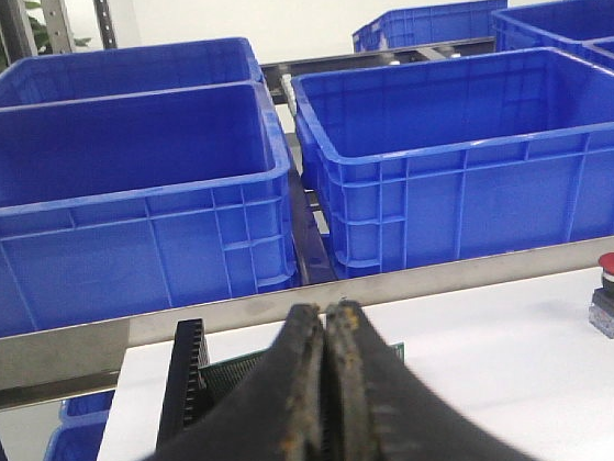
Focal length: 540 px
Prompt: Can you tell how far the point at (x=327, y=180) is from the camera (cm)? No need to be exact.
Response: 59 centimeters

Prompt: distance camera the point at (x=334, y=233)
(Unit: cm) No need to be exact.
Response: 63 centimeters

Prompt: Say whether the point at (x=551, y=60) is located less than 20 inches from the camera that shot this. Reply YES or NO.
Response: NO

